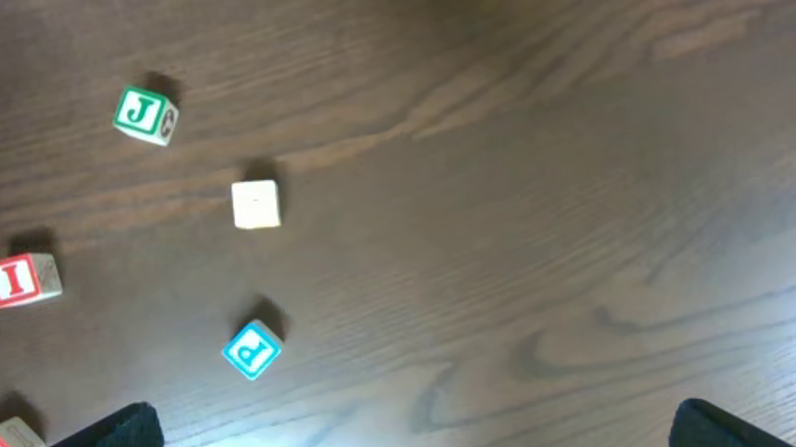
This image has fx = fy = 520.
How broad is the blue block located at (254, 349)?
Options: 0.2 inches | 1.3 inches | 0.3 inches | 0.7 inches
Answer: 1.3 inches
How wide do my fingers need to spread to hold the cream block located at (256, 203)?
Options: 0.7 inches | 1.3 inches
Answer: 1.3 inches
